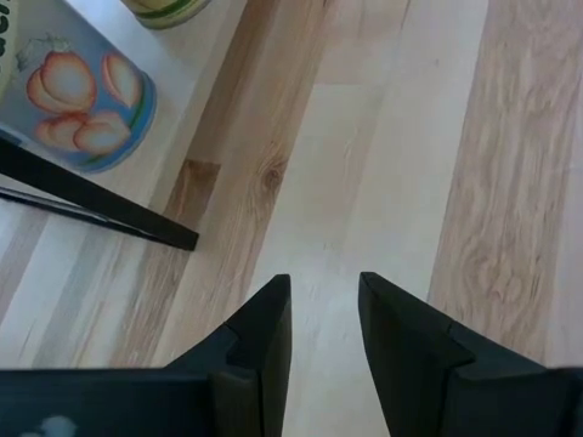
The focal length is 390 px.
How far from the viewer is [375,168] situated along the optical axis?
0.203 metres

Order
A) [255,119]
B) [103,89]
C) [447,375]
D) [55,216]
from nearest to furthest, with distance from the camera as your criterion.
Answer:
1. [447,375]
2. [103,89]
3. [255,119]
4. [55,216]

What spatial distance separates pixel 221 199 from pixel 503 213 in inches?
5.79

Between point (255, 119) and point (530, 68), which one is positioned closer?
point (530, 68)

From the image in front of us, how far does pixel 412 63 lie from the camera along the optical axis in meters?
0.216

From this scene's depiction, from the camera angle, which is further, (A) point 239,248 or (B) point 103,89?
(A) point 239,248

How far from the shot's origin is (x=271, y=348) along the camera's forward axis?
0.066 meters

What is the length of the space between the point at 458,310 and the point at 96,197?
16.0cm

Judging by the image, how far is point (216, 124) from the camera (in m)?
0.253

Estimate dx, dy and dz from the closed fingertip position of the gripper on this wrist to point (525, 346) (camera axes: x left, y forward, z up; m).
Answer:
(-0.084, 0.046, -0.031)

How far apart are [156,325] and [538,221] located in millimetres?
198

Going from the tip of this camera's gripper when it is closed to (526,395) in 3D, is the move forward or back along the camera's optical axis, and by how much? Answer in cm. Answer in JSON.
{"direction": "back", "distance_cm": 6.7}

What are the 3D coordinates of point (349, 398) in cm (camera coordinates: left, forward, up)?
(-2.5, 17.2, -7.9)

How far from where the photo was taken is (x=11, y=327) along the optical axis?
26.0cm

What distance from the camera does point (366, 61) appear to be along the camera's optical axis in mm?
228

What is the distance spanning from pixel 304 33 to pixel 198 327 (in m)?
0.191

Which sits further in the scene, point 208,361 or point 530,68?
point 530,68

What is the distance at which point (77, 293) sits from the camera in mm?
248

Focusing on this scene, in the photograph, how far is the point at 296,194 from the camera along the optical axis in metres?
0.215

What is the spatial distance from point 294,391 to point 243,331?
0.414 ft

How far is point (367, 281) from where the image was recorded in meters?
0.100

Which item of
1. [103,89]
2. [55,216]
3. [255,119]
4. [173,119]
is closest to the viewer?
[103,89]

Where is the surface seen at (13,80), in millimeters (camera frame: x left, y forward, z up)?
(106, 149, 53)

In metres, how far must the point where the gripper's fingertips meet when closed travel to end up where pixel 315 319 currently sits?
0.084

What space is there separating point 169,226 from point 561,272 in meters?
0.180

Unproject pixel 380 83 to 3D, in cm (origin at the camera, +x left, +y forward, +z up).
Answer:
(-5.0, 22.0, 7.5)

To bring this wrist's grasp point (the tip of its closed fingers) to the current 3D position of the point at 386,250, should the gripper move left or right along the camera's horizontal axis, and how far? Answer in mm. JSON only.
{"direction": "right", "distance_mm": 36}
